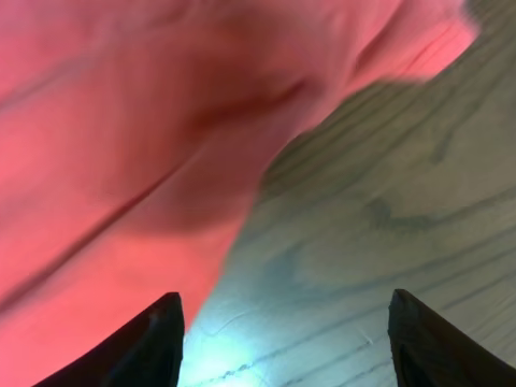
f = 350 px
**Question:** aim check on the wrinkled red cloth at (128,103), tolerance 4.9 cm
**Answer:** no

**Question:** Along the gripper's pointing direction, how far is the fingertip plane from the wrinkled red cloth (cm)?
**Answer:** 12.7 cm

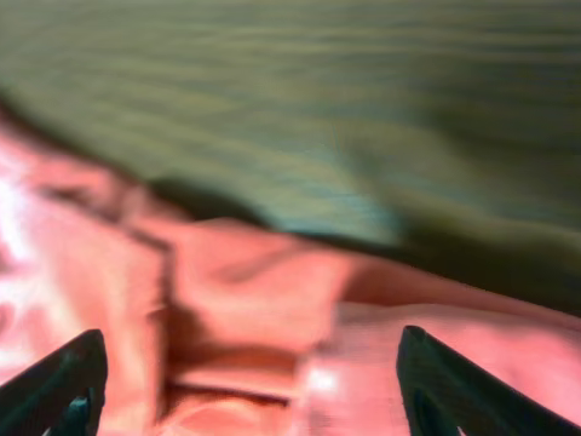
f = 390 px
**Question:** Along the gripper's pointing direction, how far is the fingertip plane from the wrinkled red cloth at (63,254) (cm)?
**Answer:** 11.1 cm

